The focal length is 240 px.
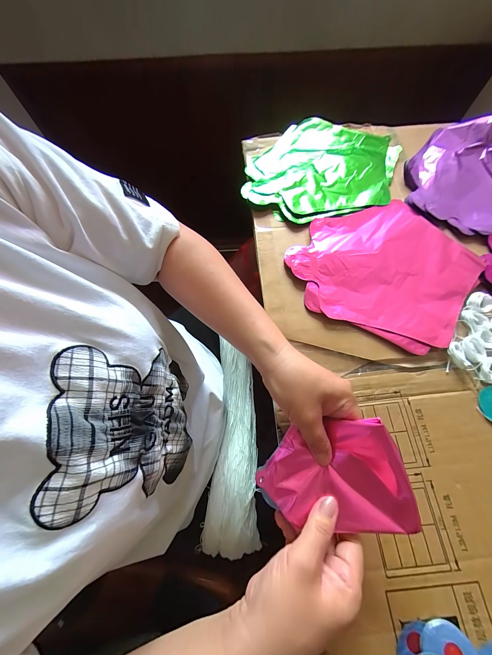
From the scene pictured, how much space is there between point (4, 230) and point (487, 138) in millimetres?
714

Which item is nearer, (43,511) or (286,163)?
(43,511)

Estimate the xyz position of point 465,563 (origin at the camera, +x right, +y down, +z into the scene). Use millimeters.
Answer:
(217, 234, 242)

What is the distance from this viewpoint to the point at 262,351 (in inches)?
9.40

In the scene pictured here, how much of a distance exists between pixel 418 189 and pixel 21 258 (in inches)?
21.74

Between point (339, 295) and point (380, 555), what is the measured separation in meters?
0.292

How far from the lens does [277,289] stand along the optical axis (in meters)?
0.353

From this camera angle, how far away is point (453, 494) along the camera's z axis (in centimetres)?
26.3

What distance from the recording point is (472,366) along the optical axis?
0.994ft

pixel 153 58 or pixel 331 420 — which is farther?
pixel 153 58

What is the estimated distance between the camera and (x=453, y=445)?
10.95 inches

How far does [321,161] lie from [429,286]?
0.294 metres

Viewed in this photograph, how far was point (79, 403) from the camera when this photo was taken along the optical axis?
0.168 metres

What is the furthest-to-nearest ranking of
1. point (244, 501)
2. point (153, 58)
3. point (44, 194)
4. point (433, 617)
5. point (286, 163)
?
1. point (153, 58)
2. point (286, 163)
3. point (244, 501)
4. point (433, 617)
5. point (44, 194)

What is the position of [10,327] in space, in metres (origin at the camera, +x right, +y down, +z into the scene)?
(-0.144, 0.000, 0.149)

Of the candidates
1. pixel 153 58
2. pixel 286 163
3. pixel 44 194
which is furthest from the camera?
pixel 153 58

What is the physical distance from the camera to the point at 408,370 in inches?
12.32

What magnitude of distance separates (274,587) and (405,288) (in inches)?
14.42

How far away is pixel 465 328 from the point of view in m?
0.330

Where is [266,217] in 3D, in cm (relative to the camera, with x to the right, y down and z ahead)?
(3.3, -18.2, 40.4)

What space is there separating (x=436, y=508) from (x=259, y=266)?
35.7cm

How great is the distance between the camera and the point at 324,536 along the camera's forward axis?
0.198m

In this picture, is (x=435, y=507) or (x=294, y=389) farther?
(x=435, y=507)
